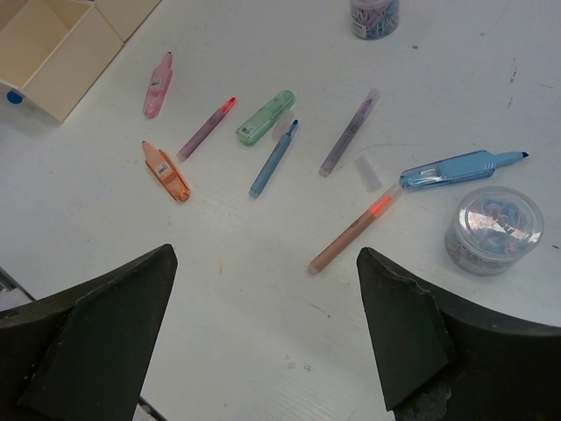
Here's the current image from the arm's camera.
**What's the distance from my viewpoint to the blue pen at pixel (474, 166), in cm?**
about 32.0 cm

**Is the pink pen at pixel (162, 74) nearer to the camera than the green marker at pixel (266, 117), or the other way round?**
the green marker

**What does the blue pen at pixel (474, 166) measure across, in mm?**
about 25 mm

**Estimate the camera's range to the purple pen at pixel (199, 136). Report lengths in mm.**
about 429 mm

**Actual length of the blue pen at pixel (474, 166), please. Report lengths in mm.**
about 117 mm

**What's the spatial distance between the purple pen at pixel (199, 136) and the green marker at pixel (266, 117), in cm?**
about 8.9 cm

